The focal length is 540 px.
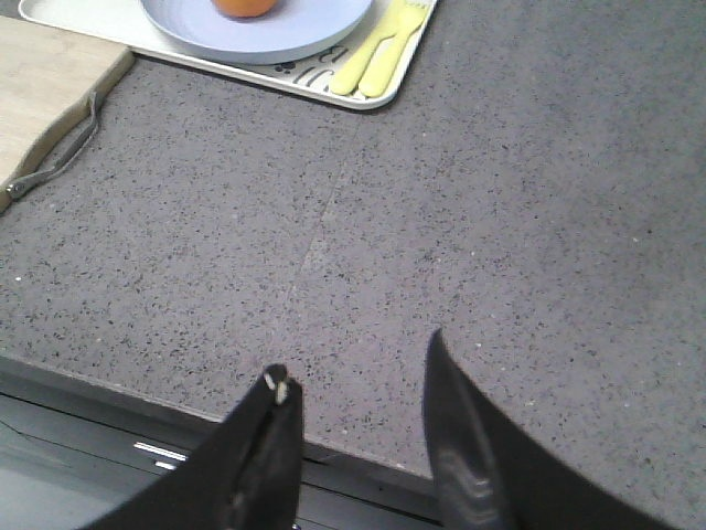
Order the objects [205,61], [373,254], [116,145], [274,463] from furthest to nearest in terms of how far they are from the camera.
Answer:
[205,61] → [116,145] → [373,254] → [274,463]

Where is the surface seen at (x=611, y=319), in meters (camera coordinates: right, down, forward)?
(0.173, 0.044, 0.361)

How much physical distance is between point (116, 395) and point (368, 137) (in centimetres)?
26.9

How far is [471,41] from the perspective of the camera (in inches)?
21.00

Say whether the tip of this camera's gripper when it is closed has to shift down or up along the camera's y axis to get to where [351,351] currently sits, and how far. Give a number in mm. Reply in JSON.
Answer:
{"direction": "down", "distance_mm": 31}

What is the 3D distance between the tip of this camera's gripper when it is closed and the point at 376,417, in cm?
21.3

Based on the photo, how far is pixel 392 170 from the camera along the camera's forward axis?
432mm

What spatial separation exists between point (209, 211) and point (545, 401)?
10.33 inches

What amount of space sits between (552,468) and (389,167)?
374mm

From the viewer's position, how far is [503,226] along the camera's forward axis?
1.324 feet

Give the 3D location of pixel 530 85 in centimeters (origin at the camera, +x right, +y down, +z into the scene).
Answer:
(16.4, -15.1, 49.7)

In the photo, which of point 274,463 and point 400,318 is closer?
point 274,463

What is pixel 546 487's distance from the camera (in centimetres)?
6.8

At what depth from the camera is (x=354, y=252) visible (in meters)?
0.39

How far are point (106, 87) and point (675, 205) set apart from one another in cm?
47.0

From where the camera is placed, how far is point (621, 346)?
1.150 feet

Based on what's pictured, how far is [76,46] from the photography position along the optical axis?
48.1 cm

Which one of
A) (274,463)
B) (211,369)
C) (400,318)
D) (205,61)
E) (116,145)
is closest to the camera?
(274,463)

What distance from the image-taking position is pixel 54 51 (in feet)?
1.56

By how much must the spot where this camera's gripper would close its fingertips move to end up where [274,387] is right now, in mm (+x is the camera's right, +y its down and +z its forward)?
(-17, -7, -17)

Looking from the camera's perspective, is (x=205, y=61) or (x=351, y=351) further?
(x=205, y=61)

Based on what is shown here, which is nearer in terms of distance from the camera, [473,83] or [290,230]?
[290,230]

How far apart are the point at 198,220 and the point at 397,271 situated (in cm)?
15.0

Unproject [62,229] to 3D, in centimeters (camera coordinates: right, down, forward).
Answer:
(-20.4, -1.6, 39.0)

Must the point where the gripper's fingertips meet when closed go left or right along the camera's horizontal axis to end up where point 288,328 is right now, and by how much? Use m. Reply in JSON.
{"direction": "left", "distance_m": 0.042}

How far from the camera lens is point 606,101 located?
0.49 meters

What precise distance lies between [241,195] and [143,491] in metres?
0.35
